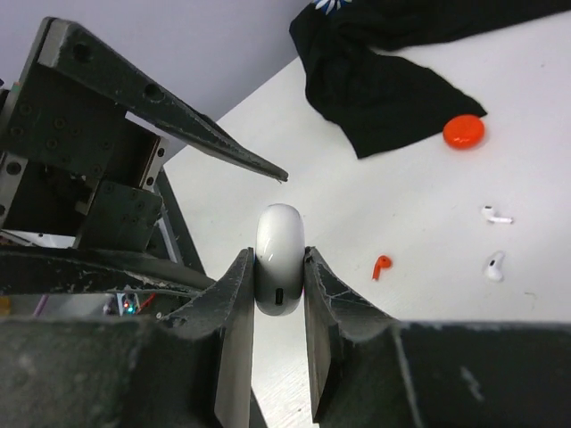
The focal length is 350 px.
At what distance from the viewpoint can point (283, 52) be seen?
758 millimetres

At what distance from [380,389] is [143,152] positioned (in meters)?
0.205

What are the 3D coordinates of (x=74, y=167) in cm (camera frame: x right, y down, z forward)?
(-10.3, -2.3, 16.8)

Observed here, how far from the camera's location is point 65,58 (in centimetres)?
13.9

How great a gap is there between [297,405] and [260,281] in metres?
0.310

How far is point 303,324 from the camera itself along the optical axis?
428 mm

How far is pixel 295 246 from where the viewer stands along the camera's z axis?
0.446 ft

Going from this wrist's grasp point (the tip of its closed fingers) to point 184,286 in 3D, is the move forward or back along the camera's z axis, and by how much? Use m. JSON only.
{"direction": "forward", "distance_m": 0.032}

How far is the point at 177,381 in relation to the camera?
4.8cm

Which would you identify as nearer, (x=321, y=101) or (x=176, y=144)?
(x=321, y=101)

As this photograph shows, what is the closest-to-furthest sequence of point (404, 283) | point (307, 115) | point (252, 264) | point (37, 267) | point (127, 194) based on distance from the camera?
point (252, 264)
point (37, 267)
point (127, 194)
point (404, 283)
point (307, 115)

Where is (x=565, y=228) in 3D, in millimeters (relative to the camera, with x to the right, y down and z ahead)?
(288, 14, 354)

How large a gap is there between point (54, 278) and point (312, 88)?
0.508 m

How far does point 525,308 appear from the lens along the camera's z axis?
13.21 inches

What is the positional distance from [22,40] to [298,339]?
630 millimetres

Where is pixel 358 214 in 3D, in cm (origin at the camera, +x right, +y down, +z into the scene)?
(9.8, -0.1, 47.1)

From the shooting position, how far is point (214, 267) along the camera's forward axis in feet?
1.766

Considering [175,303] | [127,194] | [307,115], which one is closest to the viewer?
[127,194]

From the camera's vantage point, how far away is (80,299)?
2.116 ft

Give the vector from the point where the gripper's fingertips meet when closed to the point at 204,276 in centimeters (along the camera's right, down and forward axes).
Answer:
(-4.6, 2.0, 5.8)

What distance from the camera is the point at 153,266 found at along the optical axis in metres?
0.190

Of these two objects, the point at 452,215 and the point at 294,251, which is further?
the point at 452,215

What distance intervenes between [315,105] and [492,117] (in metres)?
0.258

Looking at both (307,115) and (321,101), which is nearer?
(321,101)

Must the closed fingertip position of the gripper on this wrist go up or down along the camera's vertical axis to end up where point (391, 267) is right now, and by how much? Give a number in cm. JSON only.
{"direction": "down", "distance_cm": 4.5}

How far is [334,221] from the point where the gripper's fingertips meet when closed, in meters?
0.340

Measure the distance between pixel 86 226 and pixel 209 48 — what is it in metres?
0.607
